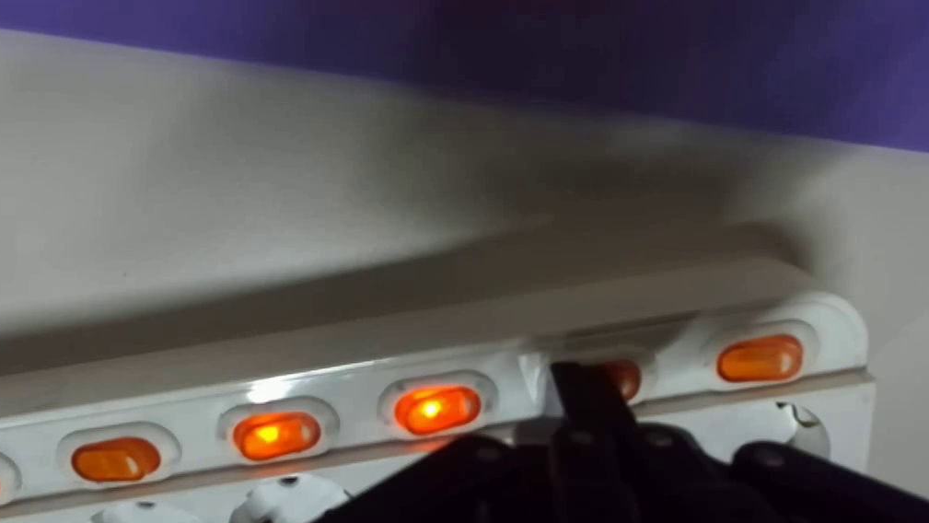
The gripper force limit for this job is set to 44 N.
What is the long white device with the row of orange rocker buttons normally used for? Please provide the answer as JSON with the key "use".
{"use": "supplying mains power to several plugged-in devices, with individual switching"}
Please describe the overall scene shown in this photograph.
A white power strip with a row of oval orange switches lies on a pale surface, and some of the switches are glowing. A dark gripper reaches in from the bottom of the view towards the strip, casting shadows on the surface. A purple area runs across the top of the image.
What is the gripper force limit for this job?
44 N
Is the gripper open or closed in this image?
It appears to be closed.
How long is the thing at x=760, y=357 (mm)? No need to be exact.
23 mm end to end.
